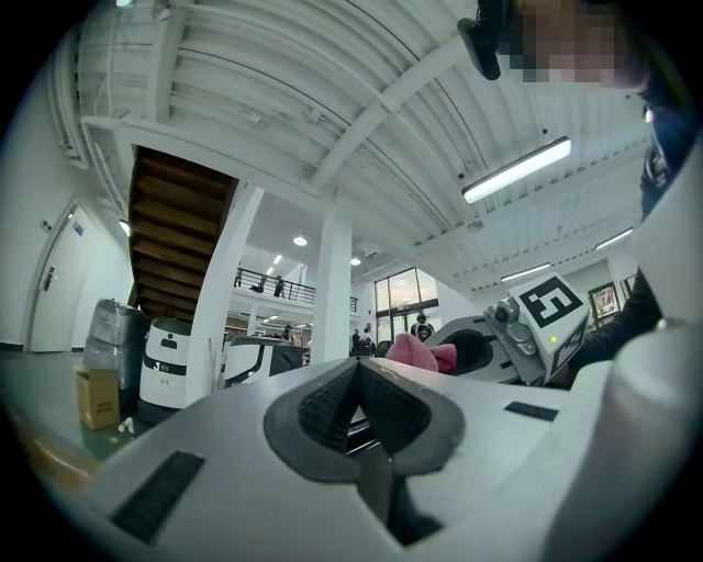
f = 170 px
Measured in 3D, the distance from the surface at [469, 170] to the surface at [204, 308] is 2.6 m.
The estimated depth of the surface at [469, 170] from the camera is 1.4 m.
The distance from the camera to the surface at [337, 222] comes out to 1.6 m.
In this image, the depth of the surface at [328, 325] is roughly 1.2 m.
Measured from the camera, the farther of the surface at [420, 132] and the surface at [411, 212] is the surface at [411, 212].
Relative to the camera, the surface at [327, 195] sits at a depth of 1.7 m.
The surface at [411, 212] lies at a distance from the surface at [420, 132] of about 1.0 m.
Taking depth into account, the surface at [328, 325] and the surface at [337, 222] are 1.0 m apart.
